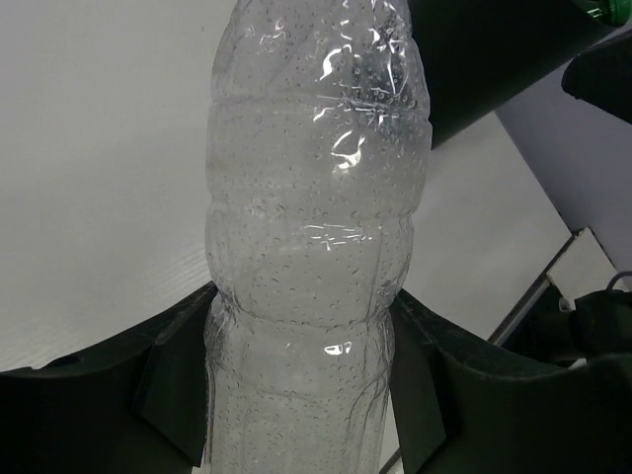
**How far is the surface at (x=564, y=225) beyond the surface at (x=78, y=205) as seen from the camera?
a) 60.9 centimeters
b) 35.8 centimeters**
b)

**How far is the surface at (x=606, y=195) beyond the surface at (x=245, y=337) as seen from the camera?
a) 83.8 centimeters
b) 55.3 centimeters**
b)

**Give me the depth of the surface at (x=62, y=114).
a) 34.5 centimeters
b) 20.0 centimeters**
a)

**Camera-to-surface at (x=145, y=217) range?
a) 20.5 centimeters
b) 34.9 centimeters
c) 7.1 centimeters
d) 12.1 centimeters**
b)

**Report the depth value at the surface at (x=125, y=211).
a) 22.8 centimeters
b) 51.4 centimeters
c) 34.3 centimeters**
c)

